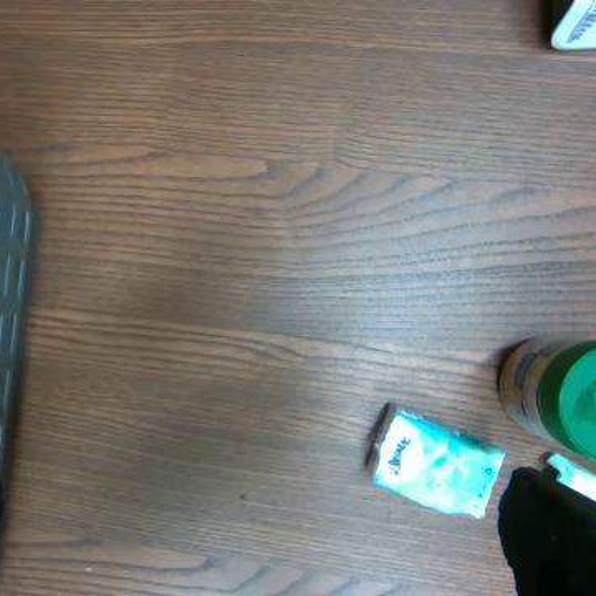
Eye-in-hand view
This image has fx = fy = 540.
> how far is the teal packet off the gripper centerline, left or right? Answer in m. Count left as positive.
-0.120
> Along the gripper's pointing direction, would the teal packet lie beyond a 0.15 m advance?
yes
